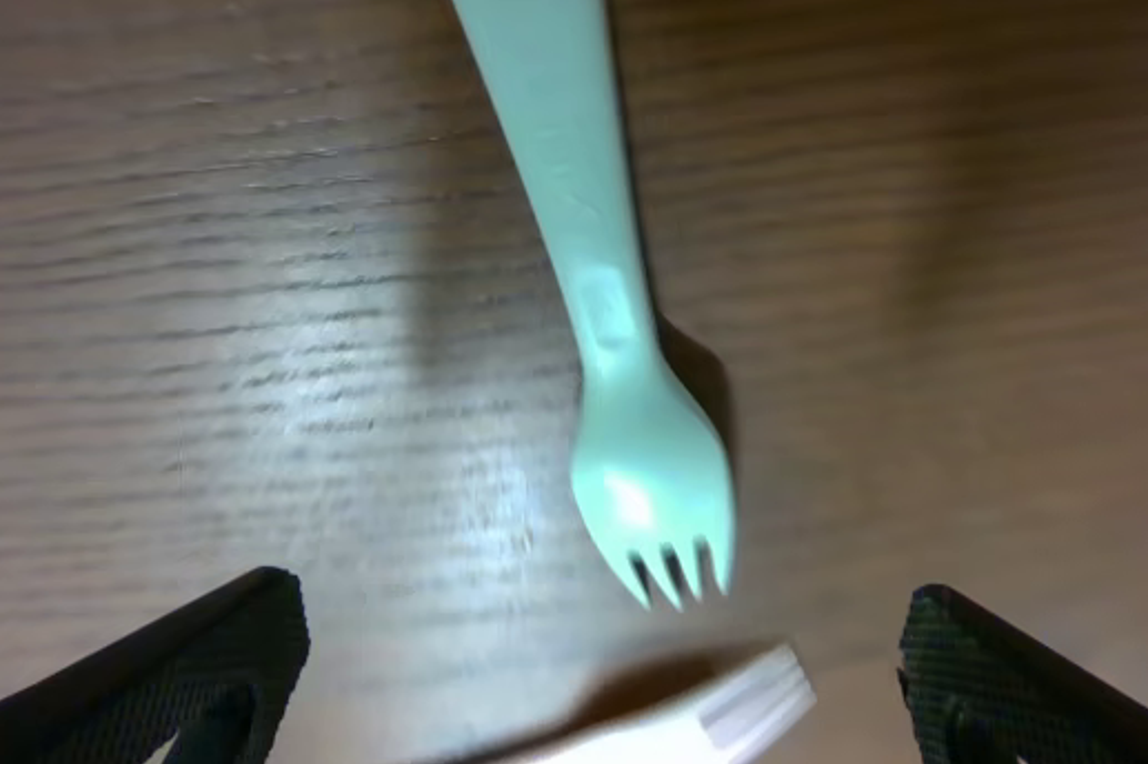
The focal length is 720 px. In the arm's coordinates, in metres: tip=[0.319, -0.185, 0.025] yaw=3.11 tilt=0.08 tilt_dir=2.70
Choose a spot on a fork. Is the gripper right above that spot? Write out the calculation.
Fork: pixel (651, 476)
Spot straight below the gripper: (584, 503)
Error right in the image ≈ 0.011 m
Error up in the image ≈ 0.006 m
Image right, in the arm's axes = (cos(yaw), sin(yaw)) = (cos(3.11), sin(3.11)) = (-1.000, 0.032)
Image up, in the arm's axes = (-sin(yaw), cos(yaw)) = (-0.032, -1.000)
Move = error right · image right + error up · image up = 0.011 · (-1.000, 0.032) + 0.006 · (-0.032, -1.000) = (-0.011, -0.006) m
Target = tip + move = (0.319, -0.185) + (-0.011, -0.006) = (0.308, -0.191) m
Distance to move = √((-0.011)² + (-0.006)²) = 0.013 m
Lined up (within 0.02 m)? 0.013 < 0.02, so yes
